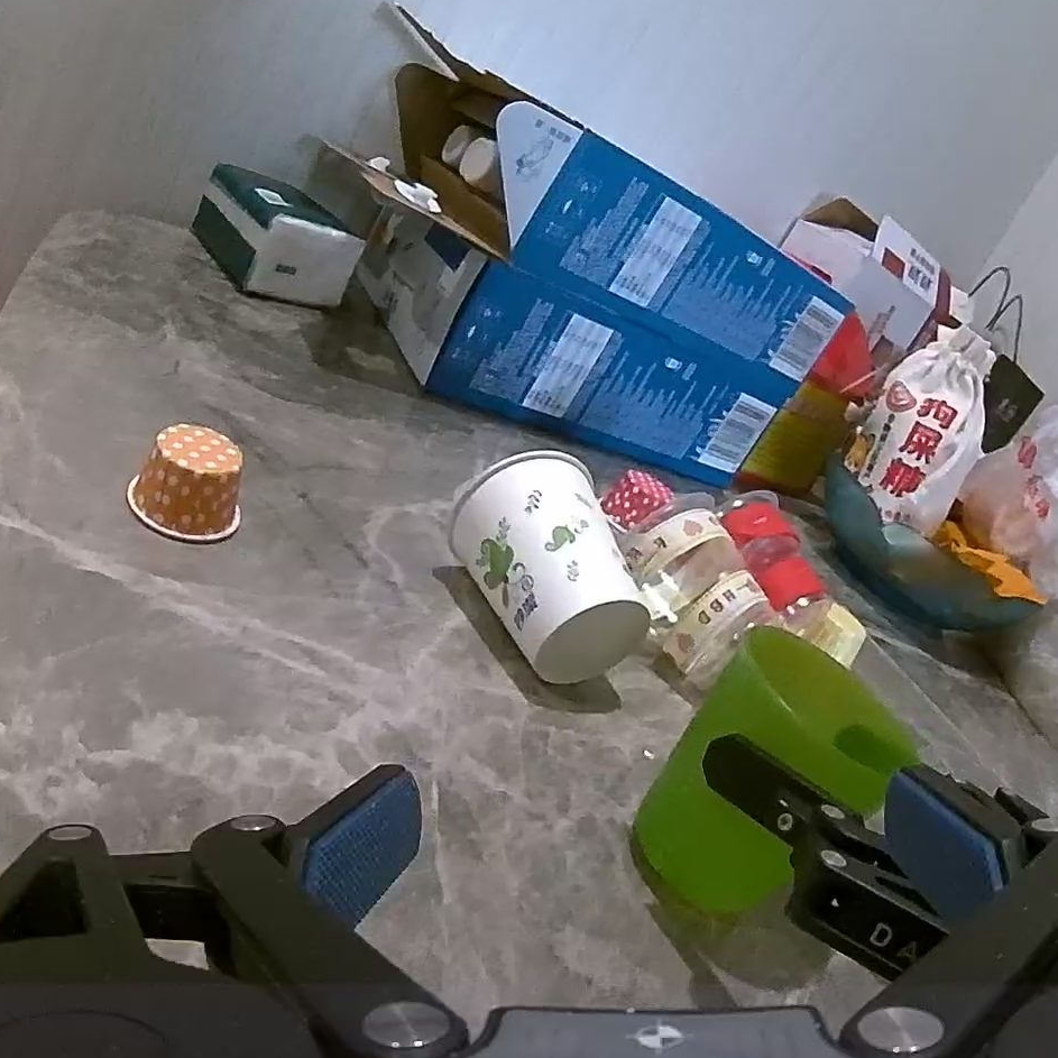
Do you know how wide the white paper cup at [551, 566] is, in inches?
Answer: 2.2 inches
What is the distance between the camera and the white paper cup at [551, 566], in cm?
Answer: 31.9 centimetres
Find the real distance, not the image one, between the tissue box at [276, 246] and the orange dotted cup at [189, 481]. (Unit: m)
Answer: 0.317 metres
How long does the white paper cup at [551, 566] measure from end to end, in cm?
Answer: 9.7 centimetres
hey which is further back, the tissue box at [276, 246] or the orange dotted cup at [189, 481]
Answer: The tissue box
